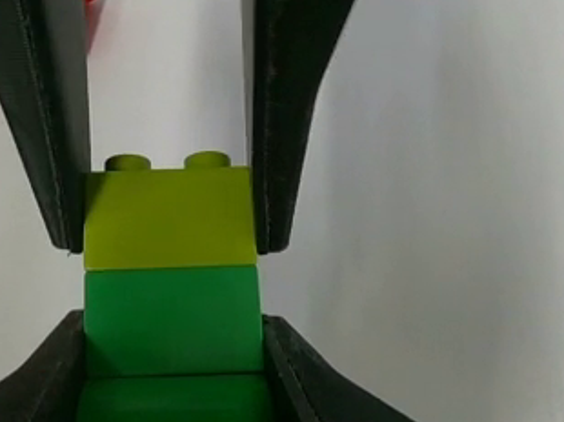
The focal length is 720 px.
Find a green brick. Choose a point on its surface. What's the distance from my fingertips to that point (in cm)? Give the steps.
Where the fingertips would meet: at (176, 336), depth ≈ 14.9 cm
Green brick: at (153, 322), depth ≈ 12.7 cm
Forward = object depth - fingertip depth = 12.7 - 14.9 = -2.2 cm
Right of the fingertips ≈ -0.4 cm
Down from the fingertips ≈ -0.6 cm
Total distance = sqrt(forward^2 + right^2 + down^2) = sqrt((-2.2)^2 + (-0.4)^2 + (-0.6)^2) = 2.3 cm
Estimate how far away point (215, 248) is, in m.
0.131
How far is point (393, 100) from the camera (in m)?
0.268
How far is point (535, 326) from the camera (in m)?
0.233
